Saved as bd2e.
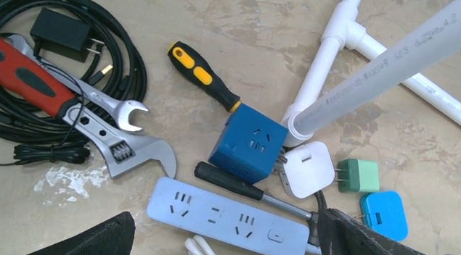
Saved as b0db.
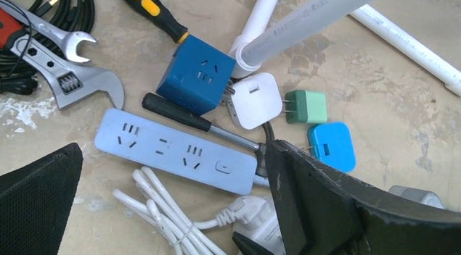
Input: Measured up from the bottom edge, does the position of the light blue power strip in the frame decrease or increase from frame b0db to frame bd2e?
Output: decrease
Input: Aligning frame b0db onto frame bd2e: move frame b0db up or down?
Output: down
